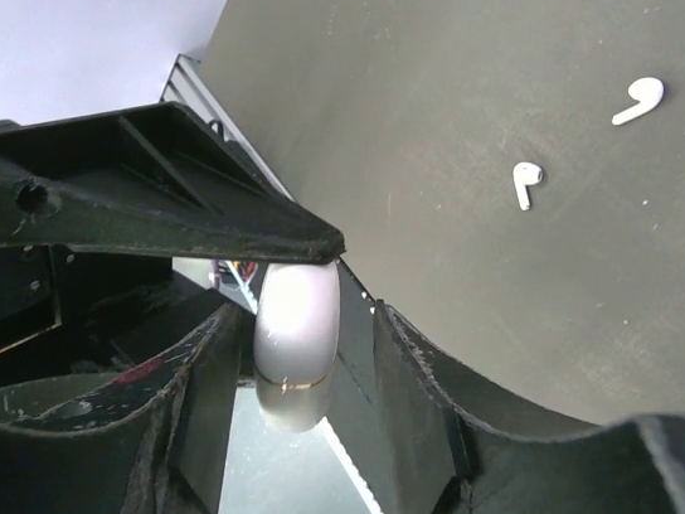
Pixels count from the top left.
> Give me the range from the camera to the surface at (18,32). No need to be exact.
0.57 metres
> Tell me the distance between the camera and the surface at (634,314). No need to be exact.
0.30 metres
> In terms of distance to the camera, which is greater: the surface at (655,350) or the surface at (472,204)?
the surface at (472,204)
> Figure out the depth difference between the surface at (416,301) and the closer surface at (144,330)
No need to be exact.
0.24 metres
